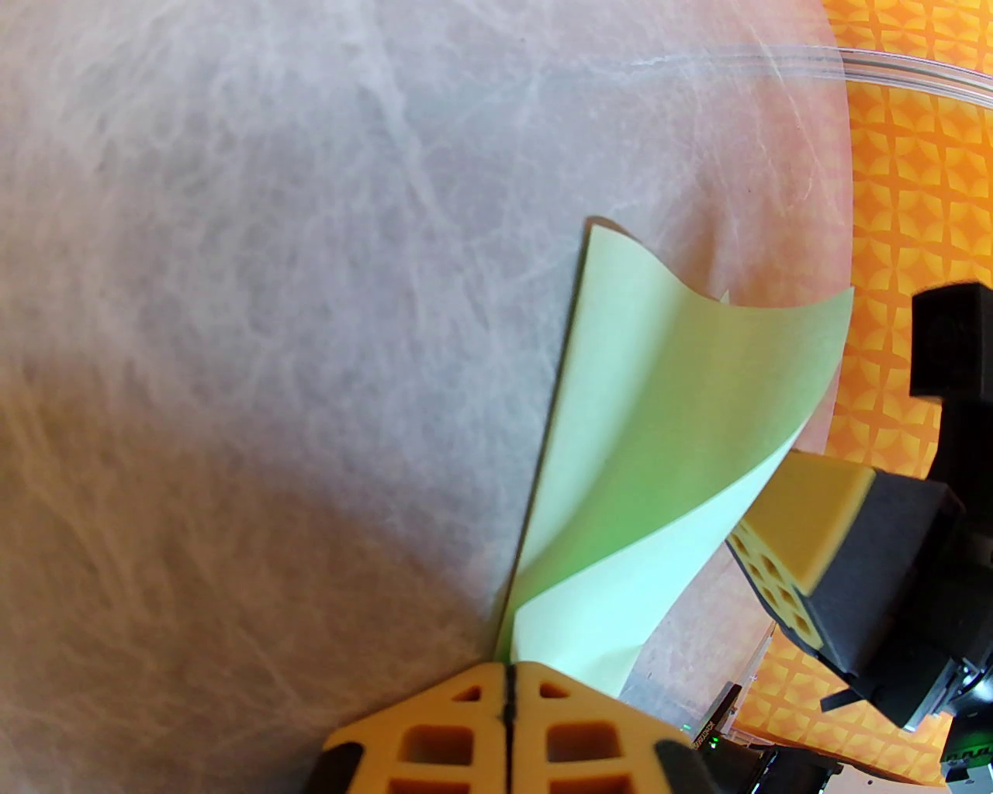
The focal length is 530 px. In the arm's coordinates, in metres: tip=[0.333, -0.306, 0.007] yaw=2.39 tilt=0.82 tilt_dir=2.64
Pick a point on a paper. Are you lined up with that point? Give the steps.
Paper: at (684, 398)
Going straight down, the gripper lands at: (463, 655)
Gap right in the image ≈ 0.046 m
Gap up in the image ≈ 0.044 m
Image right, in the arm's axes = (cos(yaw), sin(yaw)) = (cos(2.39), sin(2.39)) = (-0.731, 0.683)
Image up, in the arm's axes = (-sin(yaw), cos(yaw)) = (-0.683, -0.731)
Move = gap right × image right + gap up × image up = 0.046 × (-0.731, 0.683) + 0.044 × (-0.683, -0.731) = (-0.064, -0.001) m
Goal = tip + move = (0.333, -0.306) + (-0.064, -0.001) = (0.269, -0.307) m
Distance to move = √((-0.064)² + (-0.001)²) = 0.064 m
Lined up (within 0.02 m)? 0.064 ≥ 0.02, so no
